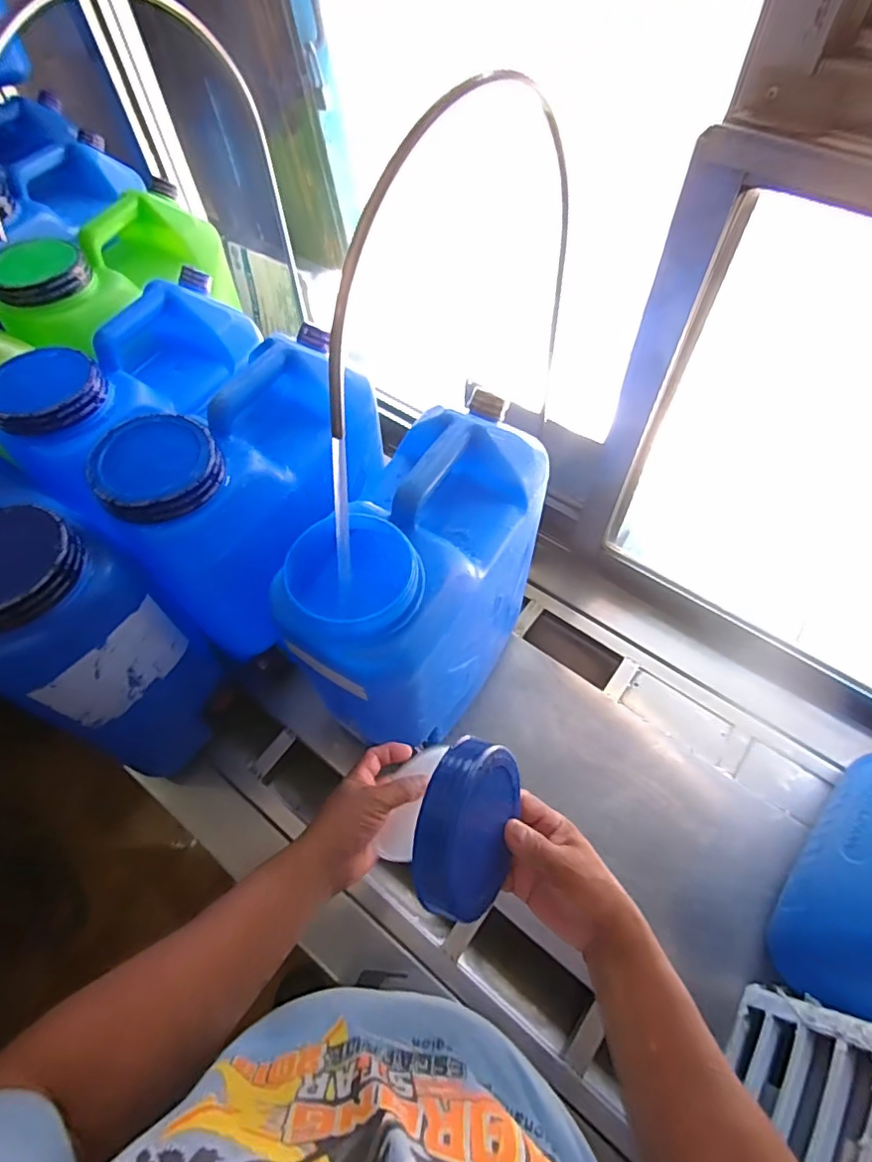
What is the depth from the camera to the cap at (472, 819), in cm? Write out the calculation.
Opposite edges: (481, 740), (448, 920)
Real size across the view ≈ 13.0 cm
Size in pixels = √((481 − 448)² + (920 − 740)²) = 183 px
Focal length ≈ 560 px
Distance from the camera = focal length × real size / size in pixels = 560 × 13.0 / 183 = 39.8 cm
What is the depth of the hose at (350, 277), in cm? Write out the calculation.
Opposite edges: (523, 74), (343, 580)
Real size across the view ≈ 41.9 cm
Size in pixels = √((523 − 343)² + (580 − 74)²) = 537 px
Distance from the camera = focal length × real size / size in pixels = 560 × 41.9 / 537 = 43.7 cm
